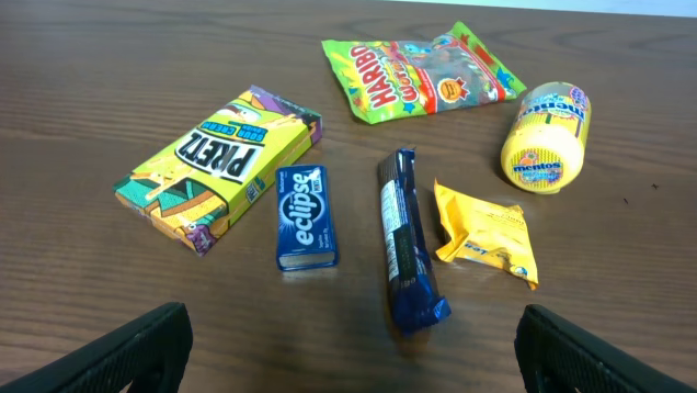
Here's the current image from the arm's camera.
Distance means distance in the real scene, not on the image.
### Can you estimate how far pixel (164, 313) is from pixel (233, 222)? Round it.
18 centimetres

### Let me know the depth of pixel (591, 115). Round it.
36 centimetres

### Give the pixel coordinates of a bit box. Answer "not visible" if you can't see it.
not visible

### What's the camera's distance to the yellow packet at (487, 232)? Round it. Answer "not visible" if you can't see it.
22 centimetres

